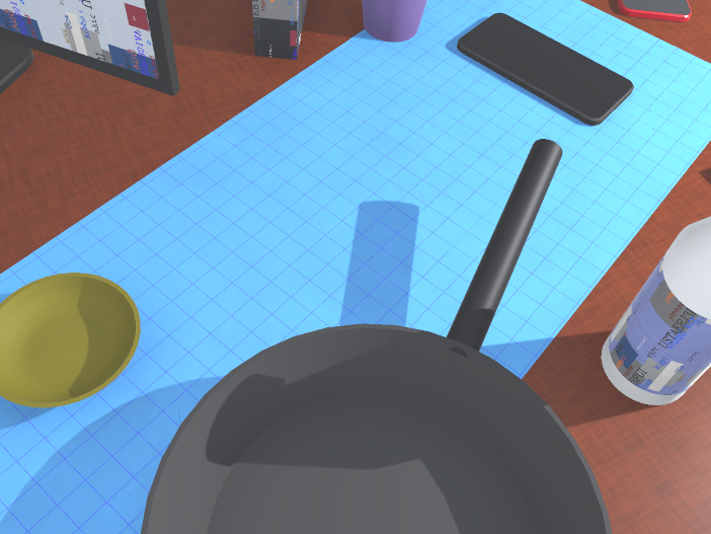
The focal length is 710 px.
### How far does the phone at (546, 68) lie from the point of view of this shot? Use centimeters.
65.2 centimeters

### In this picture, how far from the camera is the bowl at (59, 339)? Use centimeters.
46.0 centimeters

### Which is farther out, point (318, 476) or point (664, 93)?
point (664, 93)

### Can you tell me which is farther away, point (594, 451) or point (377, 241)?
point (377, 241)

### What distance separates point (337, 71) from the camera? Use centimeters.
64.3 centimeters

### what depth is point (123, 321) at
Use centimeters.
46.4 centimeters

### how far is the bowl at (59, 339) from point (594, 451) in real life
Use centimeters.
34.6 centimeters

